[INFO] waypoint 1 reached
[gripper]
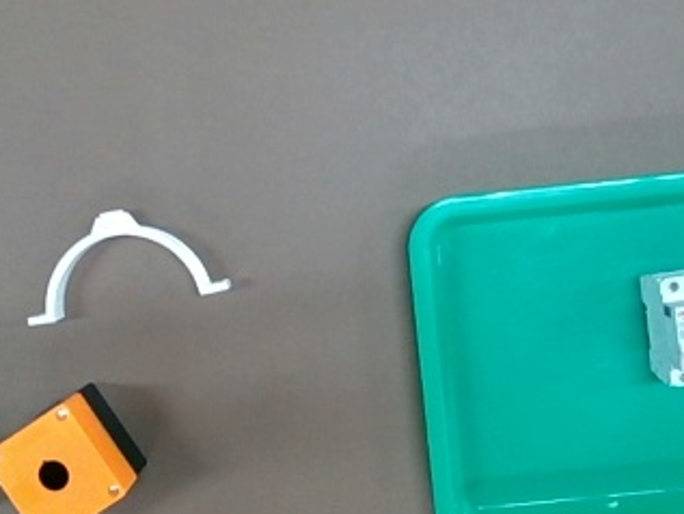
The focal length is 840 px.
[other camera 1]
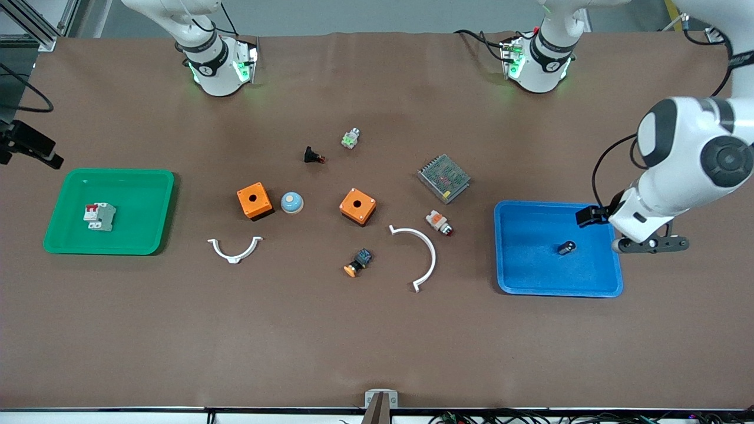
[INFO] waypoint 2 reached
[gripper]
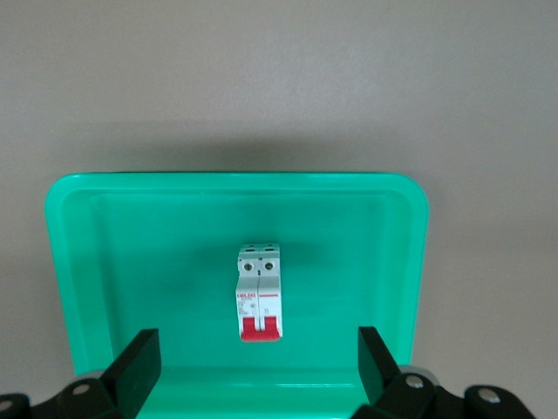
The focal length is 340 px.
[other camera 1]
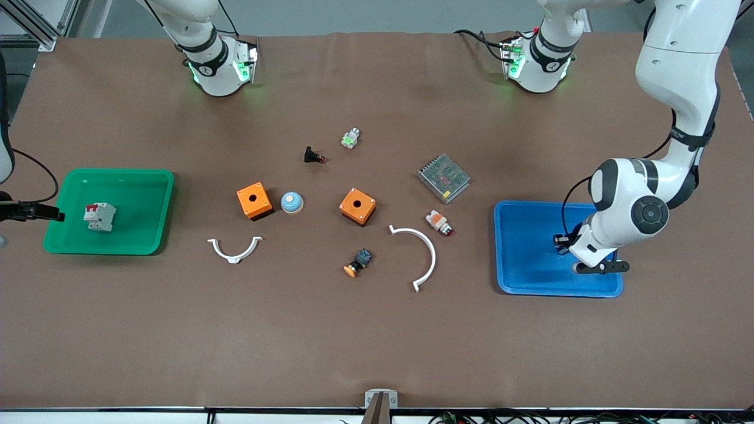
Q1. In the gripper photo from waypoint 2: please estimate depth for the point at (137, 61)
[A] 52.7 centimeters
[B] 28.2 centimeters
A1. B

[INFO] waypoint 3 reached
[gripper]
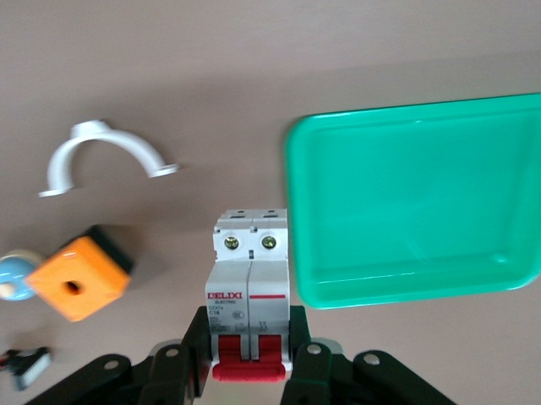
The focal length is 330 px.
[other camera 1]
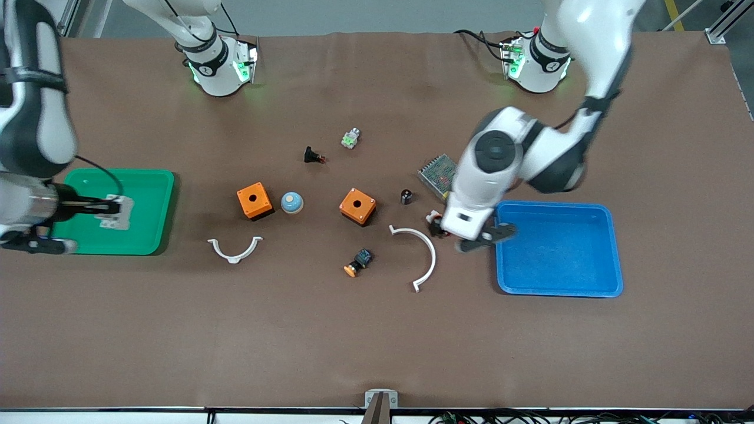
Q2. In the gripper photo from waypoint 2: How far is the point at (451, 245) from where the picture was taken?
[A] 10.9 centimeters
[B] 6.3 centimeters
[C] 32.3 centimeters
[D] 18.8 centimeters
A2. C

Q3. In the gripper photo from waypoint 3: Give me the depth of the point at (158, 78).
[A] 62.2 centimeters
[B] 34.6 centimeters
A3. B

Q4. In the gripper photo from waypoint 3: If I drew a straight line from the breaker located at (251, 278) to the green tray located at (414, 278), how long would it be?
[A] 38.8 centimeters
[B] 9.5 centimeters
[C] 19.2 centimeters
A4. A

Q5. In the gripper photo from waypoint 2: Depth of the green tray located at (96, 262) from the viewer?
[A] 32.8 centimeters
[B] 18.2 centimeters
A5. A

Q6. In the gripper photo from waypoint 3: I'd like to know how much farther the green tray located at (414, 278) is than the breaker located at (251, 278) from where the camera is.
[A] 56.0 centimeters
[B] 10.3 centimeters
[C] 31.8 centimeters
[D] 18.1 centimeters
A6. C

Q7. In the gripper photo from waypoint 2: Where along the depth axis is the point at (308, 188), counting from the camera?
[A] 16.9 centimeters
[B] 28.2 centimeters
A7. B

